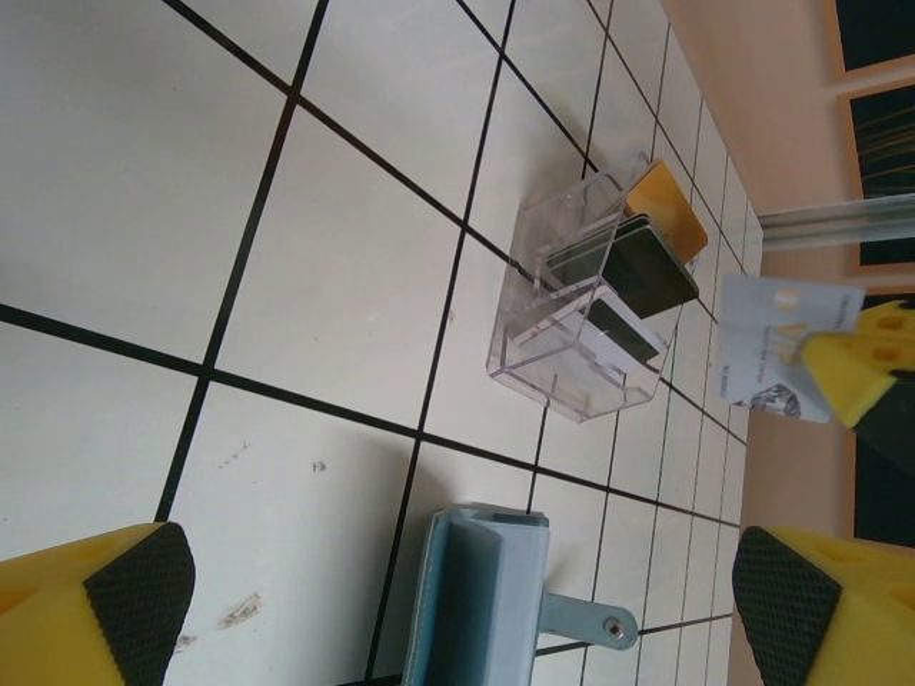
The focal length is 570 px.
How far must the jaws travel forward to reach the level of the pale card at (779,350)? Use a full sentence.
The axial distance from the jaws to the pale card at (779,350) is 166 mm.
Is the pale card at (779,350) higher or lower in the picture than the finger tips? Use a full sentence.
The pale card at (779,350) is higher in the picture.
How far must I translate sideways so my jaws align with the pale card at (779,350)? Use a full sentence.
Lining my fingers up with the pale card at (779,350) takes a sideways move of 149 mm to the right.
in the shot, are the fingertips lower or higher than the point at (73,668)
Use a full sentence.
In the shot, the fingertips appear higher than the point at (73,668).
